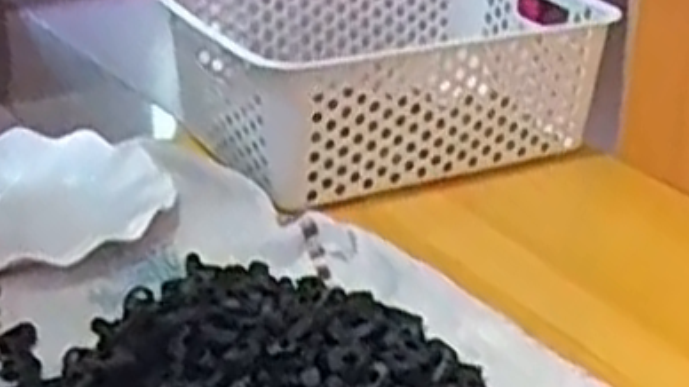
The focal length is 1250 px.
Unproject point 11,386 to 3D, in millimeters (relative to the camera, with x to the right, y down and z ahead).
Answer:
(-174, 101, 665)

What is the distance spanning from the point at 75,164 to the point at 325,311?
0.286 m

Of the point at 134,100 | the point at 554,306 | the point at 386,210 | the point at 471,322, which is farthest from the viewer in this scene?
the point at 134,100

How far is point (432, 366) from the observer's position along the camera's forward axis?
659 millimetres

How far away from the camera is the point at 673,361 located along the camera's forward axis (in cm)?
74.2

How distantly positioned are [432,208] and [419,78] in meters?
0.091

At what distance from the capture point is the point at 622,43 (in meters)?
0.938

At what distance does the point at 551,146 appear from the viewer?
3.086 ft

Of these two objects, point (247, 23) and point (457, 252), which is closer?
point (457, 252)

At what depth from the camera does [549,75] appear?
92.0 centimetres

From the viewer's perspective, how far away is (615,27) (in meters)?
0.932

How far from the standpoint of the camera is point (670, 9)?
87.1cm

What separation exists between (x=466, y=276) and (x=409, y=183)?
4.36 inches

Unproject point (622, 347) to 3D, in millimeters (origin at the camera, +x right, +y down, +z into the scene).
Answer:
(171, 94, 755)

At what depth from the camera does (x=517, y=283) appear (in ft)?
2.651

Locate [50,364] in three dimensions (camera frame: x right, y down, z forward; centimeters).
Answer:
(-15.7, 9.2, 67.9)

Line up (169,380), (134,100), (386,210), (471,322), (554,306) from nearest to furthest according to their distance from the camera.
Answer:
(169,380)
(471,322)
(554,306)
(386,210)
(134,100)

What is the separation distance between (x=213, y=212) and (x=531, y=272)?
0.211 meters

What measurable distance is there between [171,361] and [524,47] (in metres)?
0.399

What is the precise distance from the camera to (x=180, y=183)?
32.51 inches

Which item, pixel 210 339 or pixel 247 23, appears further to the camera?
pixel 247 23

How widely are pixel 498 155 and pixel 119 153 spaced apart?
0.274 metres

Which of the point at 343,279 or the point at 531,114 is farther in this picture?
the point at 531,114
